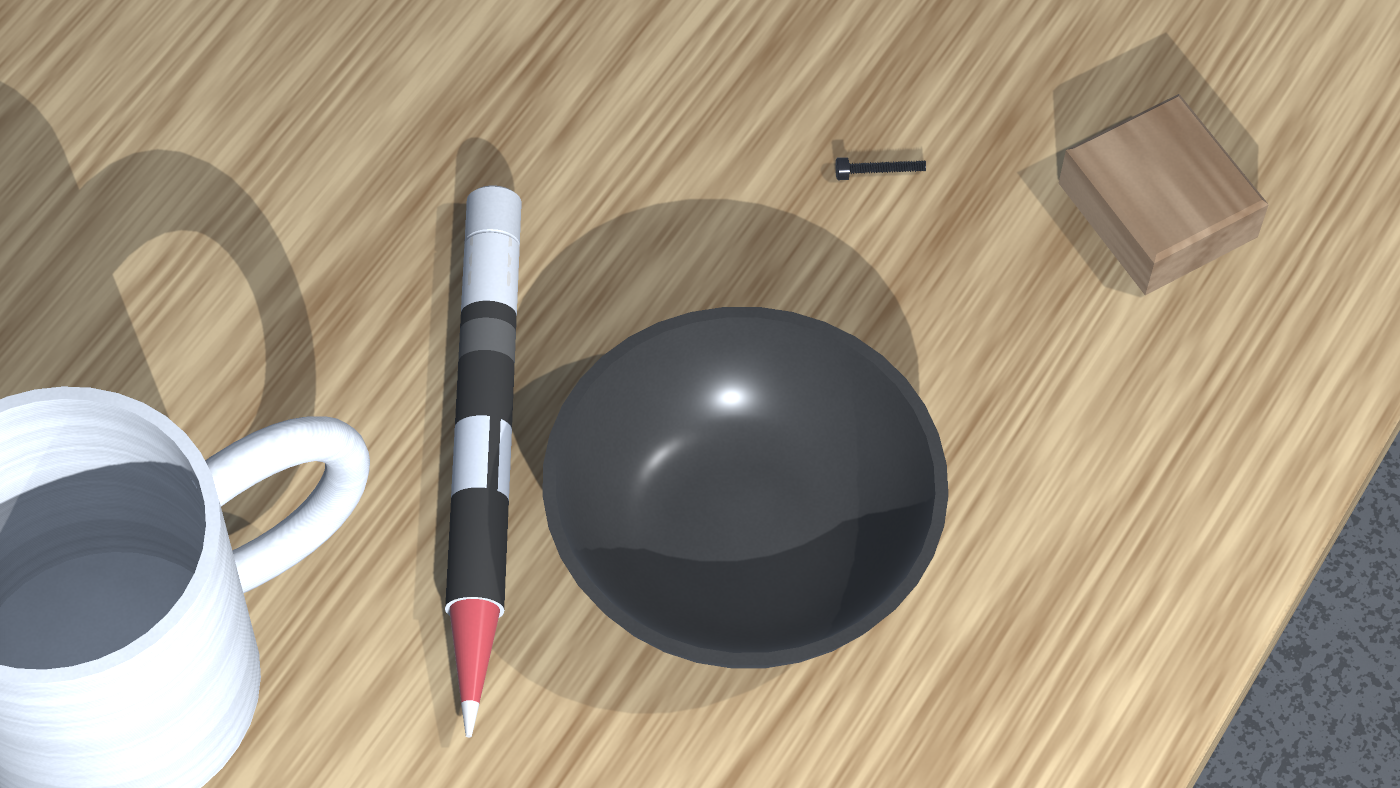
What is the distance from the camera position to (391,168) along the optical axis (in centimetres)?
75.3

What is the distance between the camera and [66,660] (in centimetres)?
68.0

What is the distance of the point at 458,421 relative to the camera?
27.75 inches

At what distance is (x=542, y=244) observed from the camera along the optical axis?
74.2 cm

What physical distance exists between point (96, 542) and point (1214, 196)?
281 mm

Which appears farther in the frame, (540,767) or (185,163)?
(185,163)

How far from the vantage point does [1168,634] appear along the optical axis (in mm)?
692

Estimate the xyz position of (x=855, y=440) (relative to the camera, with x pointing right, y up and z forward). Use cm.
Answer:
(3.7, -1.1, 70.4)

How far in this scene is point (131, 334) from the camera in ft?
2.386

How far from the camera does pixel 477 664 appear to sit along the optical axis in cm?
67.5

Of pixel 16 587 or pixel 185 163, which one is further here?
pixel 185 163

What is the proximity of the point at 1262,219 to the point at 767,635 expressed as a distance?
16.8 centimetres

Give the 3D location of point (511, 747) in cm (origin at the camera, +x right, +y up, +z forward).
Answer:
(-4.3, -8.0, 67.5)

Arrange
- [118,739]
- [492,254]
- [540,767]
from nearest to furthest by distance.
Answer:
[118,739] < [540,767] < [492,254]

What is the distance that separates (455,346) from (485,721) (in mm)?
99

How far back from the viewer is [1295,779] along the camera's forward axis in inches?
53.08

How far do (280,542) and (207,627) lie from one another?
0.179 feet
